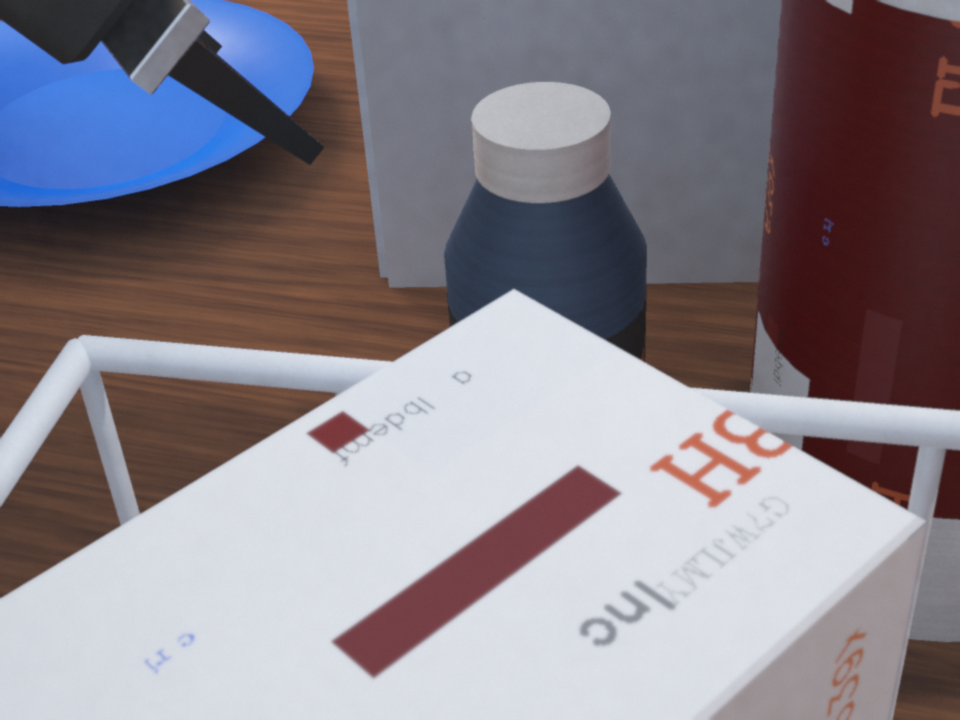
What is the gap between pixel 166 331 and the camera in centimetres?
44.9

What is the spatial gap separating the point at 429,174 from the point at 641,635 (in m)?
0.30

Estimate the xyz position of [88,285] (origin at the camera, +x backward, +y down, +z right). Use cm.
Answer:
(-47.1, -2.5, -12.9)

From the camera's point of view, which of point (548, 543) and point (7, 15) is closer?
point (548, 543)

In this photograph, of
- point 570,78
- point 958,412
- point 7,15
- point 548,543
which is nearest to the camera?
point 548,543

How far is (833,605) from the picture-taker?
0.485ft

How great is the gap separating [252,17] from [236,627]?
471 mm

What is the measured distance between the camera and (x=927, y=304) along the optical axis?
280 millimetres

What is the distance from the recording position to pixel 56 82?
58.0cm

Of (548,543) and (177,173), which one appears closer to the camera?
(548,543)

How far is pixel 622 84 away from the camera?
412 mm

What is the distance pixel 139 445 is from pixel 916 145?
237mm

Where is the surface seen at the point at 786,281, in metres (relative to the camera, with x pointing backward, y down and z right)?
(-0.308, -0.017, 0.066)

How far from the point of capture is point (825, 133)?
27.7 centimetres

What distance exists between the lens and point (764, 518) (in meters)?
0.16

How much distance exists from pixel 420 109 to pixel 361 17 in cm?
3.3

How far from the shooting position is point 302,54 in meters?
0.55

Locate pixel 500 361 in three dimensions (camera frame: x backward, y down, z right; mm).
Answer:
(-182, 0, 3)

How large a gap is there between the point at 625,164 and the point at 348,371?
217mm

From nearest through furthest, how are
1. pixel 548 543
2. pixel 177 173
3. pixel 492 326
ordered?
1. pixel 548 543
2. pixel 492 326
3. pixel 177 173

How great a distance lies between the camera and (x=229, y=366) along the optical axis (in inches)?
9.20

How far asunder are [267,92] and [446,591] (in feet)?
1.38

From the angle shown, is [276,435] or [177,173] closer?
[276,435]
